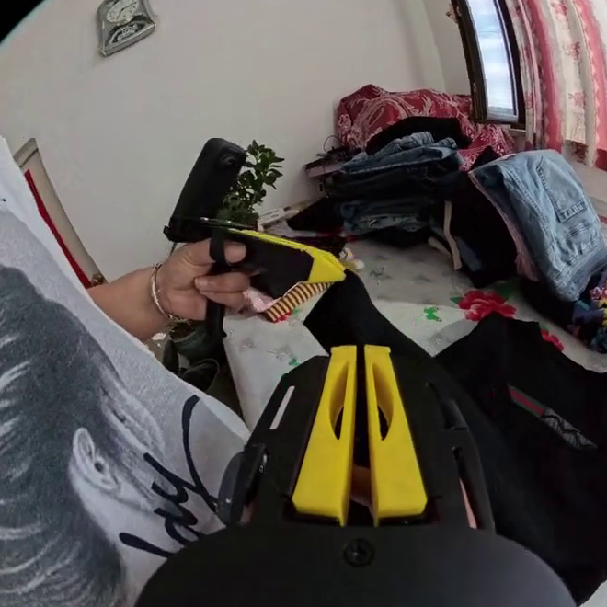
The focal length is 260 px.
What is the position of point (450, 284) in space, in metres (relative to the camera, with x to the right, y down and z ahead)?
(0.465, -0.076, 0.743)

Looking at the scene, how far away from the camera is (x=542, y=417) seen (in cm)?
31.7

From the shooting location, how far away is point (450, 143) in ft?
2.347

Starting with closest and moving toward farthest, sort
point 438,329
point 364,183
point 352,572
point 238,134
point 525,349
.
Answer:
point 352,572
point 525,349
point 438,329
point 364,183
point 238,134

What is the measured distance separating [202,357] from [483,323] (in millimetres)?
1711

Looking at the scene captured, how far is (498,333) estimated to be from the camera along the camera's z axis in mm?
482

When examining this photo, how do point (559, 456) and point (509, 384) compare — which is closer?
point (559, 456)

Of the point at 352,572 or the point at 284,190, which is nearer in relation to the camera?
the point at 352,572

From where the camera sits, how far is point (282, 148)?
1.616 m

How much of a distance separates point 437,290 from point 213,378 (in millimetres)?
1422

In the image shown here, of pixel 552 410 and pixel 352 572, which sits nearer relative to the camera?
pixel 352 572

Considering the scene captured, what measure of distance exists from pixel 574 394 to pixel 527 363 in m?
0.132

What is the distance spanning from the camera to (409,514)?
45 millimetres

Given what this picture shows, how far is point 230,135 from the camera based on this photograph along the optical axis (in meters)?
1.466

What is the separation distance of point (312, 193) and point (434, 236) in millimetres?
1159

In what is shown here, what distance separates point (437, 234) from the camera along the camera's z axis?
2.768 feet

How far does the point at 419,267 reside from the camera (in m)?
0.866

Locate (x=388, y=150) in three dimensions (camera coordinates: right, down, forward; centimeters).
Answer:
(27.4, -55.3, 80.8)

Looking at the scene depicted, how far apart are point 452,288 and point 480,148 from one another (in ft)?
1.833

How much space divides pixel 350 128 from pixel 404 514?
6.310 ft

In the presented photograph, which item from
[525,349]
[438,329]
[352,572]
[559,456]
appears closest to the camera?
[352,572]

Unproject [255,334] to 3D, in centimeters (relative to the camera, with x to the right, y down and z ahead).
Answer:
(-15.4, 9.3, 80.8)

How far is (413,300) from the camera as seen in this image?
2.398ft
